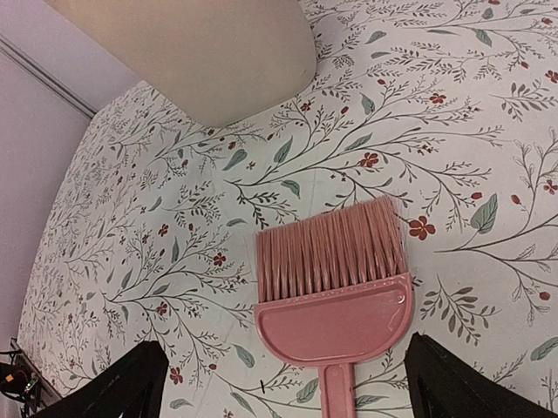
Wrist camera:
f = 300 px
Query: Give me the range from the camera to the surface at 390,244. Report lengths in metres. Leave out the unit.
Result: 0.195
Query: How far is the surface at 377,342 from me, looking through this camera, in metres? Leave out the unit.
Result: 0.173
Query: Could you estimate how far the pink brush @ 336,279 is from the camera, in metres? Leave out the unit.
Result: 0.204
Query: I want to know how far the surface at 502,379 is from the camera. Report lengths in metres. Leave out the unit.
Result: 0.125
Query: How far from the camera would you say the surface at 430,91 is, in metres? Leave out the unit.
Result: 0.239
Query: depth check: the surface at 206,353 beyond the surface at 330,100? Reply YES or NO.
Result: NO
